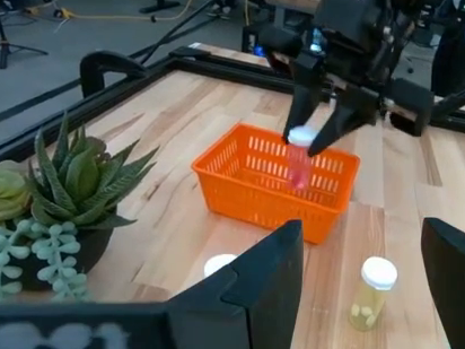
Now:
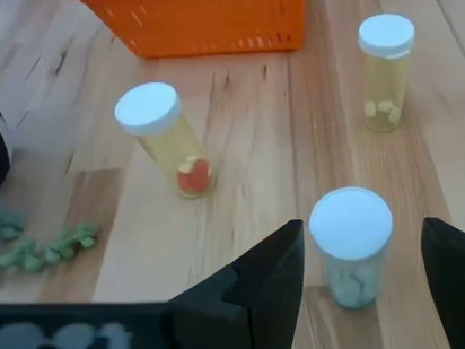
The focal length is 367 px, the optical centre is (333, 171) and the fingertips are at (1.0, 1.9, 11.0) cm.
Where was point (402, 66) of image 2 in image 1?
[383, 295]
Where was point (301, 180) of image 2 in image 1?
[294, 346]
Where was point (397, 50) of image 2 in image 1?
[383, 286]
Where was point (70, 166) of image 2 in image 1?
[136, 276]
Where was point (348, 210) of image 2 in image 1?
out of view
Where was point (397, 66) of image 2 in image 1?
[381, 294]
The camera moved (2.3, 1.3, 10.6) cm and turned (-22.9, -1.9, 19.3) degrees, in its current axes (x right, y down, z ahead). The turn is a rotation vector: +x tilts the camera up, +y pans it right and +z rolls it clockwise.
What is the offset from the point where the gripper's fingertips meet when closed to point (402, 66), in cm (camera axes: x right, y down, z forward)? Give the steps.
Match in image 1: (383, 295)
Lens distortion: small
With the camera's turn undone = (383, 295) rotated by (22.9, 1.9, -19.3) degrees = (406, 122)
Shift in y = 122 - 66 = 56 px
Pixels from centre = 122 - 171 = -49 px
Depth = (focal length × move down - pixels from centre × move ahead) / shift = (367 × 1.3 - (-49) × 10.6) / 56 = (477.1 - (-519.4)) / 56 = 996.5 / 56 = 17.8 cm
Right of the camera = (x - centre x) × depth / focal length = (402 - 333) × 17.8 / 367 = 3.3 cm
Down from the camera = (y - centre y) × depth / focal length = (66 - 171) × 17.8 / 367 = -5.1 cm
Offset = (right, down, depth) - fingertips = (3.3, -5.1, 17.8) - (1.0, 1.9, 11.0) = (2.3, -7.0, 6.8) cm
Between the fingers? no
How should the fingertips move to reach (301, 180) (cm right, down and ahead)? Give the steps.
Match in image 1: (294, 346)
Lens distortion: small
With the camera's turn undone = (294, 346) rotated by (22.9, 1.9, -19.3) degrees = (340, 191)
Shift in x = 340 - 301 = 39 px
Pixels from centre = 340 - 333 = 7 px
Depth = (focal length × move right - pixels from centre × move ahead) / shift = (367 × 2.3 - 7 × 10.6) / 39 = (844.1 - 74.2) / 39 = 769.9 / 39 = 19.7 cm
Right of the camera = (x - centre x) × depth / focal length = (301 - 333) × 19.7 / 367 = -1.7 cm
Down from the camera = (y - centre y) × depth / focal length = (180 - 171) × 19.7 / 367 = 0.5 cm
Offset = (right, down, depth) - fingertips = (-1.7, 0.5, 19.7) - (1.0, 1.9, 11.0) = (-2.7, -1.4, 8.7) cm
Between the fingers? no
